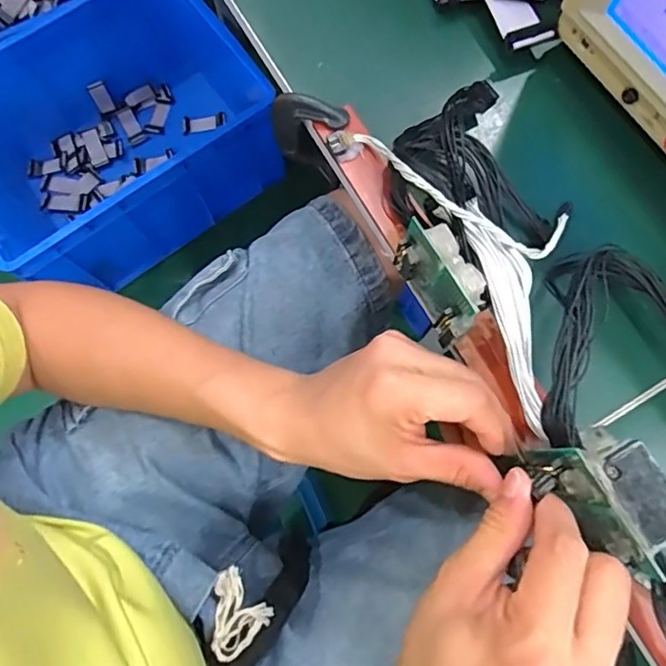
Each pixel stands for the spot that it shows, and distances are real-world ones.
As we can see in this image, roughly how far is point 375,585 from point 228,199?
833 millimetres

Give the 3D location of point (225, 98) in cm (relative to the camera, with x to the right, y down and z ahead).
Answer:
(-25.0, -54.2, 123.0)

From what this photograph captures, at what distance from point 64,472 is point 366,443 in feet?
0.838

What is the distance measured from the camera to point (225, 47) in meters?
1.123

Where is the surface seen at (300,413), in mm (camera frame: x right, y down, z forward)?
(-19, 44, 331)

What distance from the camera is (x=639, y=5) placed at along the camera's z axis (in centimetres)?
32.1

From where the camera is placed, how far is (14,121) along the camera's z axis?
115.4cm

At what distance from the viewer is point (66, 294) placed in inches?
16.10

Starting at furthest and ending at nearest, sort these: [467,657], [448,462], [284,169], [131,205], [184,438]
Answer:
[284,169] → [131,205] → [184,438] → [448,462] → [467,657]

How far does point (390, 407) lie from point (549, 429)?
3.81 inches

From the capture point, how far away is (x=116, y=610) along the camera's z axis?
1.138ft

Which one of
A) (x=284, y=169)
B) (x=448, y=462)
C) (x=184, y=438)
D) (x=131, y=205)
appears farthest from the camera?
(x=284, y=169)

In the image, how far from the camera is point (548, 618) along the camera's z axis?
242mm

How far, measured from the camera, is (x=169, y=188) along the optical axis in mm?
956

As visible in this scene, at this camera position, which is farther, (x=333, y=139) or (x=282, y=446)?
(x=333, y=139)

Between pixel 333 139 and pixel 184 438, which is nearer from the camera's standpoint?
pixel 333 139

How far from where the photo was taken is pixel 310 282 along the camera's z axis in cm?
44.2

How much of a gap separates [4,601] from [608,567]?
26.7 cm

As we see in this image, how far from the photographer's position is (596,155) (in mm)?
392

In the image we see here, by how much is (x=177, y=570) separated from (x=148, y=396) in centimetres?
12.5

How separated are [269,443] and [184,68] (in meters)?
1.185

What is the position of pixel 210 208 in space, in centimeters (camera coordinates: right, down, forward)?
(-24.8, -25.3, 109.8)

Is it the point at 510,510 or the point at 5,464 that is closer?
the point at 510,510
